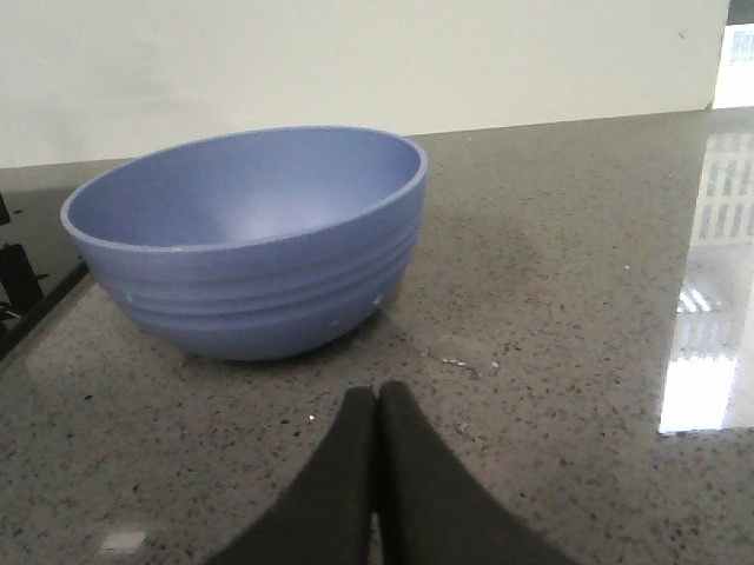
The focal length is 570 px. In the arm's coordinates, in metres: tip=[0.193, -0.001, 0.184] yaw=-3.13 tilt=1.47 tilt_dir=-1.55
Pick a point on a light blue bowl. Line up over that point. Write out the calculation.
Light blue bowl: at (255, 244)
Where the gripper would land: below the image
Error right in the image: about -0.040 m
Error up in the image: about 0.082 m
Image right, in the arm's axes = (cos(yaw), sin(yaw)) = (cos(-3.13), sin(-3.13)) = (-1.000, -0.012)
Image up, in the arm's axes = (-sin(yaw), cos(yaw)) = (0.012, -1.000)
Move = error right * image right + error up * image up = -0.040 * (-1.000, -0.012) + 0.082 * (0.012, -1.000) = (0.041, -0.082) m
Target = tip + move = (0.193, -0.001) + (0.041, -0.082) = (0.234, -0.083) m
Length of the move = sqrt(0.041^2 + (-0.082)^2) = 0.092 m
Lined up before the move (within 0.02 m)? 0.092 >= 0.02, so no
